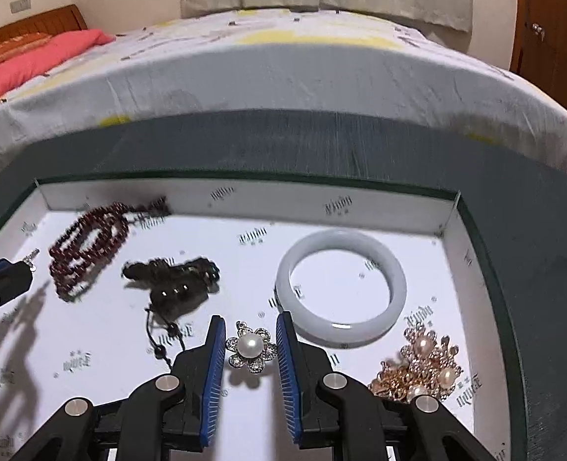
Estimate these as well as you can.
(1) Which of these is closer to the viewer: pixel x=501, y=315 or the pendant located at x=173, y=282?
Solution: Pixel x=501, y=315
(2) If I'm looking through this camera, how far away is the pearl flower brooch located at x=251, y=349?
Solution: ~10.8 centimetres
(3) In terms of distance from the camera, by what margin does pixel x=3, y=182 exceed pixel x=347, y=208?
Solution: ~12.2 centimetres
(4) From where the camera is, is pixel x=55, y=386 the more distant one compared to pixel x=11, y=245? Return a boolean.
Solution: False
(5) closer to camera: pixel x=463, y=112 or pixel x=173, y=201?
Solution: Pixel x=173, y=201
